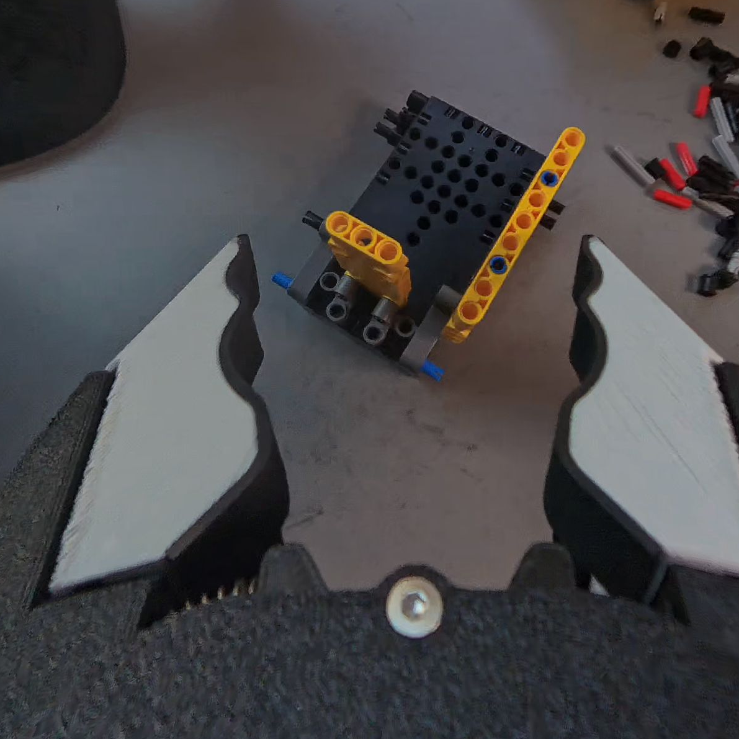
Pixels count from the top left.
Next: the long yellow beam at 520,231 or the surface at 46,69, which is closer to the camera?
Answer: The long yellow beam at 520,231.
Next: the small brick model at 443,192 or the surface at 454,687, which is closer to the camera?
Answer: The surface at 454,687.
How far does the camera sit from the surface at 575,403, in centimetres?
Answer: Approx. 8.0 cm.
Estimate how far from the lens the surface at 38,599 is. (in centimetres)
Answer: Approx. 6.5 cm.
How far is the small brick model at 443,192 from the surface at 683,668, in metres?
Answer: Approx. 0.177 m.
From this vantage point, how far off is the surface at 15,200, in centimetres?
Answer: Approx. 23.4 cm.
